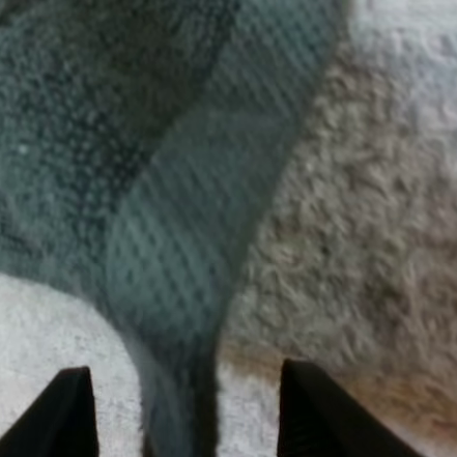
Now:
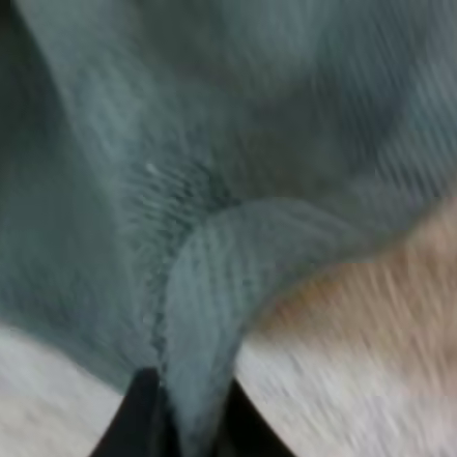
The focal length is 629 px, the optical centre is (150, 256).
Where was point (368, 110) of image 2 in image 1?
out of view
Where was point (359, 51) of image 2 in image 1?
out of view
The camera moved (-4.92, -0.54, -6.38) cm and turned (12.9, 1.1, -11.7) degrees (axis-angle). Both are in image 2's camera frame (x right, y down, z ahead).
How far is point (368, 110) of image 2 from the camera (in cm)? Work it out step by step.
In image 1: out of view, so can't triangulate
Depth by eye ≈ 13.2 cm
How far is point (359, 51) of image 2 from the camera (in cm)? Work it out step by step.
In image 1: out of view, so can't triangulate
Depth by eye ≈ 13.0 cm
